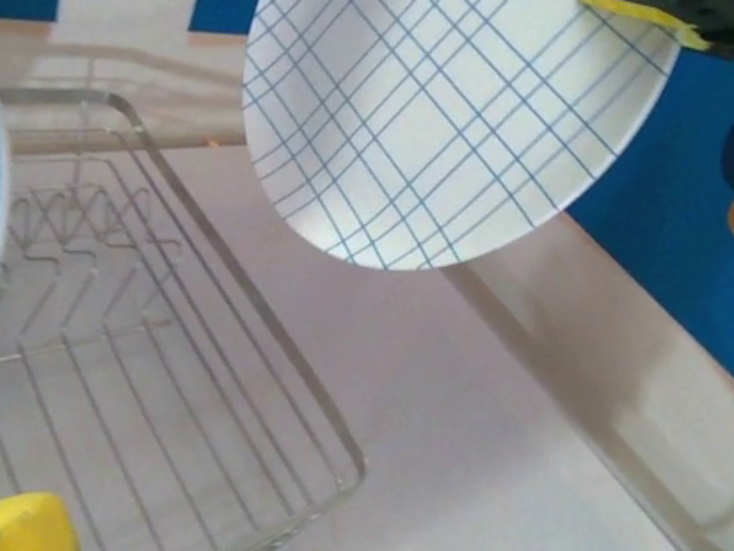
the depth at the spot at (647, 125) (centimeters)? 66.5 cm
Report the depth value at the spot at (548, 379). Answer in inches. 29.4 in
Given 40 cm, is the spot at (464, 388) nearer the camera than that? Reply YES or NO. NO
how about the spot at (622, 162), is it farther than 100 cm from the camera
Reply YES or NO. NO
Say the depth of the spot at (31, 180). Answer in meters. 0.643 m
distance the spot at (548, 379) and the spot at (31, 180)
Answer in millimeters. 545 mm
